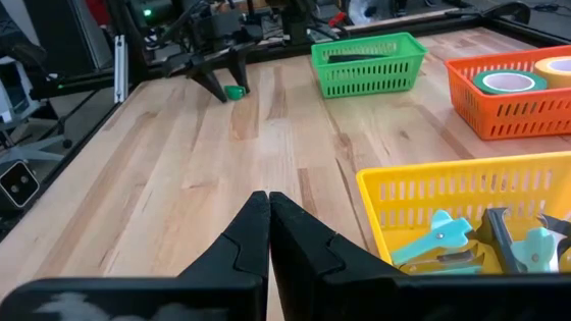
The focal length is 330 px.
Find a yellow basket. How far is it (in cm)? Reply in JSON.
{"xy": [522, 183], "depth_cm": 23.7}
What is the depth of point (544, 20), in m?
2.95
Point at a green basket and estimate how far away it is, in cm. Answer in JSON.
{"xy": [379, 74], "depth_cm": 46.3}
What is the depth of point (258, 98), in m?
0.55
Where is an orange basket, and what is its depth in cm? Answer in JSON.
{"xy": [524, 114], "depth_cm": 31.7}
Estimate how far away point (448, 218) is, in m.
0.22
